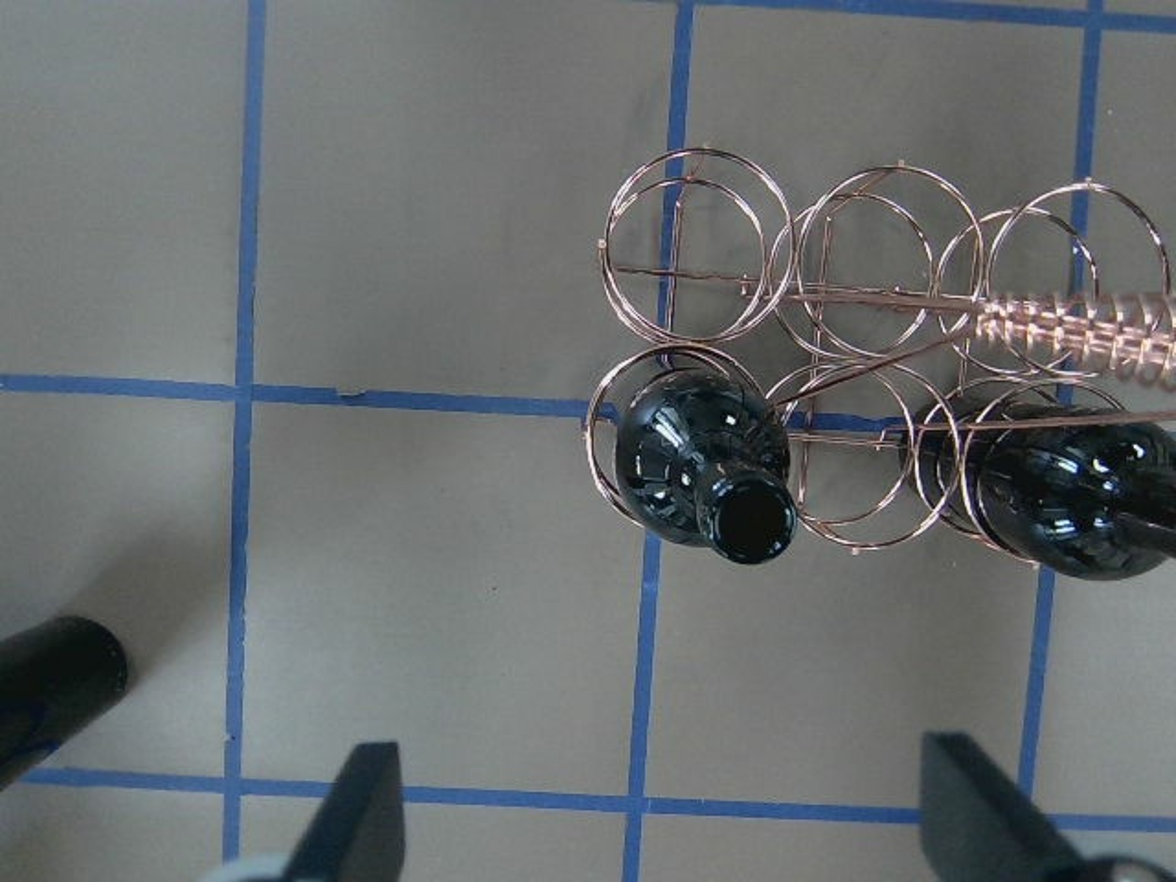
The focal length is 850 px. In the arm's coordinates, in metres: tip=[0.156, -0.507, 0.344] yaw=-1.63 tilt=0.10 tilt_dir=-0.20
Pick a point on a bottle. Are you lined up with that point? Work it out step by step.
Bottle: at (701, 436)
Going straight down, the gripper lands at: (607, 530)
Error right in the image ~ 0.033 m
Error up in the image ~ 0.056 m
Image right, in the arm's axes = (cos(yaw), sin(yaw)) = (cos(-1.63), sin(-1.63)) = (-0.059, -0.998)
Image up, in the arm's axes = (-sin(yaw), cos(yaw)) = (0.998, -0.059)
Move = error right * image right + error up * image up = 0.033 * (-0.059, -0.998) + 0.056 * (0.998, -0.059) = (0.054, -0.036) m
Target = tip + move = (0.156, -0.507) + (0.054, -0.036) = (0.210, -0.543) m
Distance to move = sqrt(0.054**2 + (-0.036)**2) = 0.065 m
Lined up (within 0.02 m)? 0.065 >= 0.02, so no
